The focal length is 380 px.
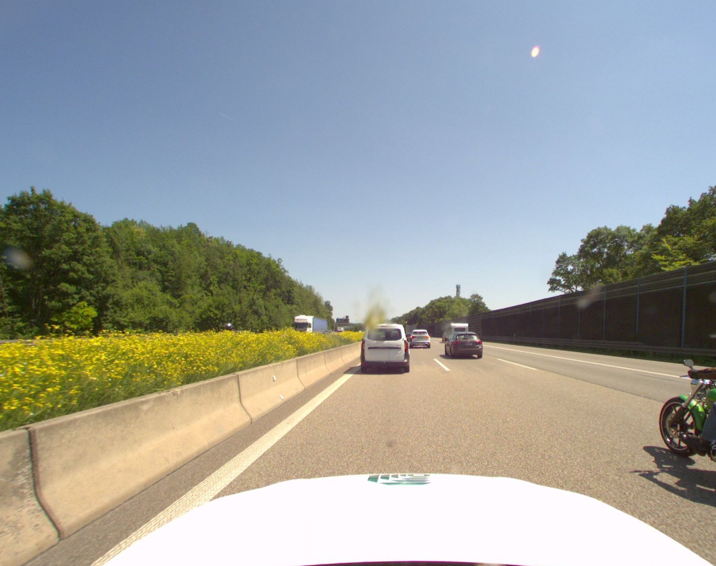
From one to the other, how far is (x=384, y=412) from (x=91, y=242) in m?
35.2

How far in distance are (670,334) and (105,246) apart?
43549 millimetres

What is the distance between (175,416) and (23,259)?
4010cm

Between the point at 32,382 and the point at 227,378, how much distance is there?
2.84 metres

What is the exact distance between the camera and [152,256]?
253 ft

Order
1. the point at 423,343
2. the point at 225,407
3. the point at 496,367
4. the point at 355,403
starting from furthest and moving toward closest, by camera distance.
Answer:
the point at 423,343
the point at 496,367
the point at 355,403
the point at 225,407

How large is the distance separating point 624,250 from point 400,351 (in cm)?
7271

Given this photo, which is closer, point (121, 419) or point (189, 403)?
point (121, 419)

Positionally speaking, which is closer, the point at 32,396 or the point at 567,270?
the point at 32,396

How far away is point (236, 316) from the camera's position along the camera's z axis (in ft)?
220

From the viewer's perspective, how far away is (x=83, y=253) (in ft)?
109

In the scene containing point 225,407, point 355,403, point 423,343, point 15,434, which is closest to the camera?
point 15,434

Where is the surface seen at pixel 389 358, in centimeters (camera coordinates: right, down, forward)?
(113, 254, 1265)

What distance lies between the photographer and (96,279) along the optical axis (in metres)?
35.5

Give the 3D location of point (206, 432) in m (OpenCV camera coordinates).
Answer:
(-1.94, 1.93, 4.99)

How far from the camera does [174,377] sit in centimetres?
497

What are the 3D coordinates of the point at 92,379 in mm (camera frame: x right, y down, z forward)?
(-2468, 918, 3768)

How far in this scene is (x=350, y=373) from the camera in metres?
13.4

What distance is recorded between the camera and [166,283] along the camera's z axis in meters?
75.4

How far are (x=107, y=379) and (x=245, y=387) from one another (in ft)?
9.40

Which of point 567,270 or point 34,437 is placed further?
point 567,270

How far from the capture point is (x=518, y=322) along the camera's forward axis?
4683cm

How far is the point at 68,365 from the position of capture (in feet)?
12.7
